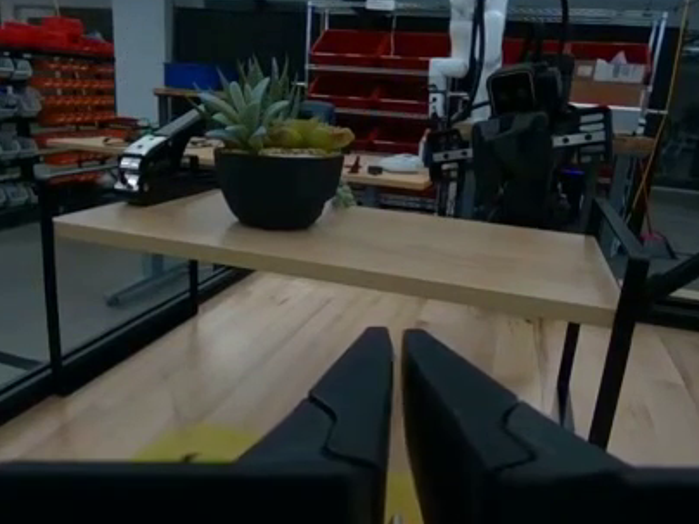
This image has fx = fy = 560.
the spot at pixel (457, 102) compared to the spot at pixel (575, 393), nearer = The spot at pixel (575, 393)
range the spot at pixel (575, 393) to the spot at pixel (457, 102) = 80.8 in
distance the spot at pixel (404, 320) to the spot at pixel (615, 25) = 169.3 in
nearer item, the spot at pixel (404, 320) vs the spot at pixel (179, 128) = The spot at pixel (179, 128)
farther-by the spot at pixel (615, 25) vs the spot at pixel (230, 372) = 140.2 in
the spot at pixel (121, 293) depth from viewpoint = 112.3 in
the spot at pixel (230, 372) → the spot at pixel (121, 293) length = 100.9 in
